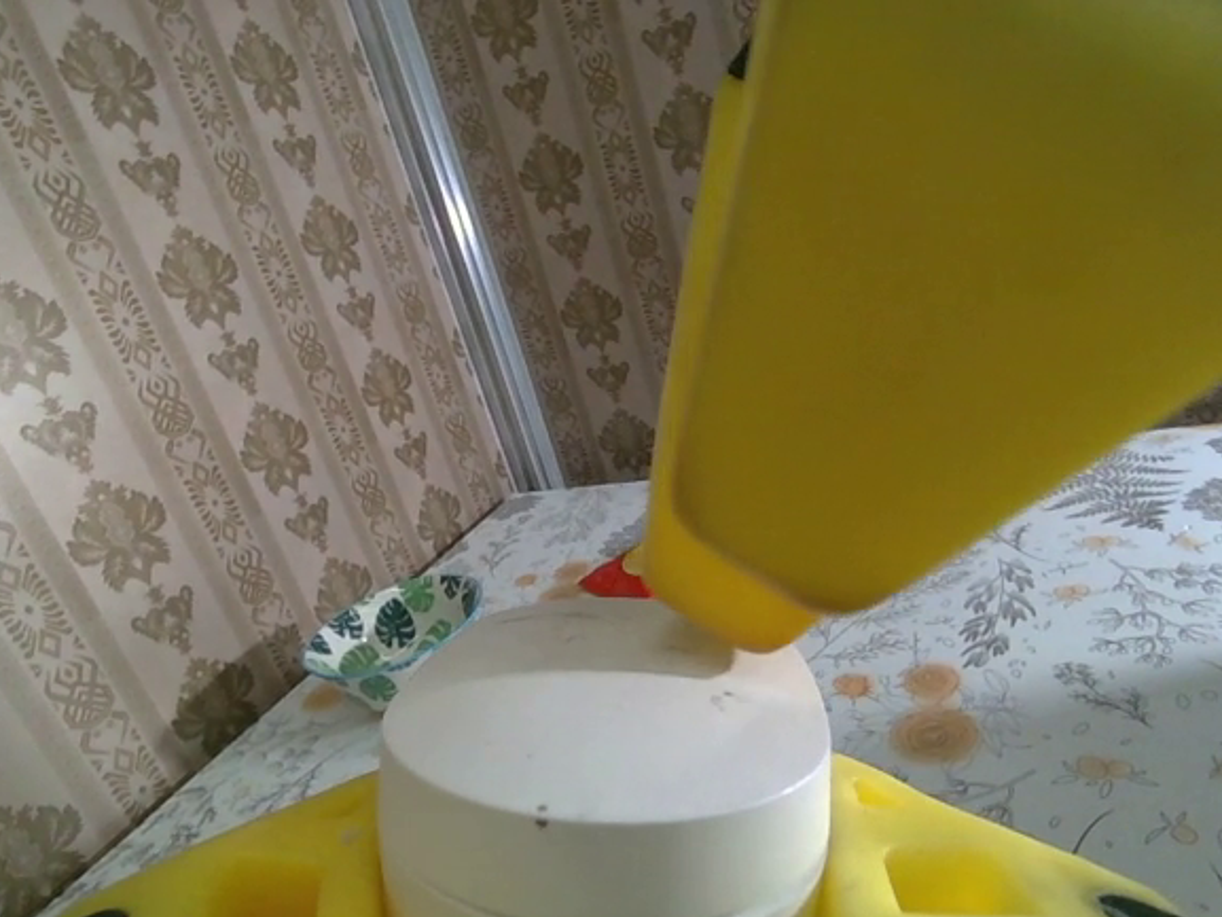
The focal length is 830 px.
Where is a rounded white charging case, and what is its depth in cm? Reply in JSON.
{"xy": [608, 778], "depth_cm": 5.8}
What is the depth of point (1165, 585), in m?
0.433
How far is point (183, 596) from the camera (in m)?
0.563
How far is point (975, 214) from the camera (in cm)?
3.9
